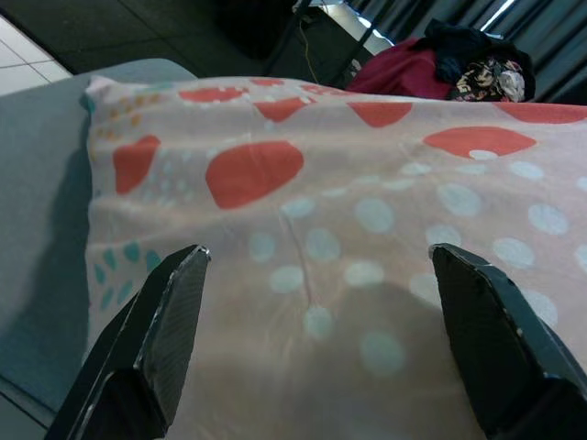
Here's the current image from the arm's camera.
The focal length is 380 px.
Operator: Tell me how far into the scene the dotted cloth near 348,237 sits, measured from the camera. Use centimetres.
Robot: 13.2 centimetres.
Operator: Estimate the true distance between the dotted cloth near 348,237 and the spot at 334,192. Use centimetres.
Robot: 3.0 centimetres.
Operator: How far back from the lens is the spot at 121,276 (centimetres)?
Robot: 17.3 centimetres.
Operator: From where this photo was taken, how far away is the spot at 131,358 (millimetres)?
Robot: 67 millimetres.
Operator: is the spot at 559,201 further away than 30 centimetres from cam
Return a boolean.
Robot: False
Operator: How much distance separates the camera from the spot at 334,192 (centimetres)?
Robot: 15.6 centimetres.
